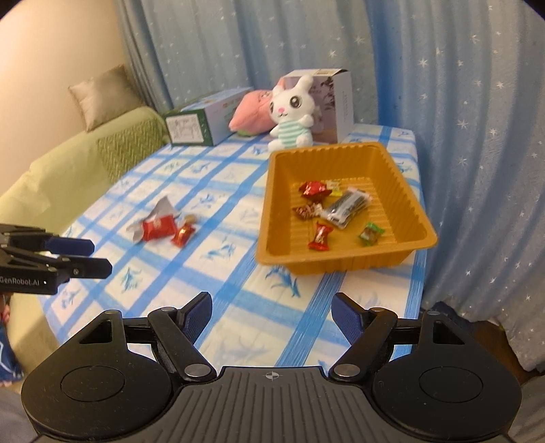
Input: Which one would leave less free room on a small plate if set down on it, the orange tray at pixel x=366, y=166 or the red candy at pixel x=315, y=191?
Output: the orange tray
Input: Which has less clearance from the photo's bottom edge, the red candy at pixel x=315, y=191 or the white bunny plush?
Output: the red candy
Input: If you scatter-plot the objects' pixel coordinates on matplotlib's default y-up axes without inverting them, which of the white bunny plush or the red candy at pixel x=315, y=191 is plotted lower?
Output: the white bunny plush
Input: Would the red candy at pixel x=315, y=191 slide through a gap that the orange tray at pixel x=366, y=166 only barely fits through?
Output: yes
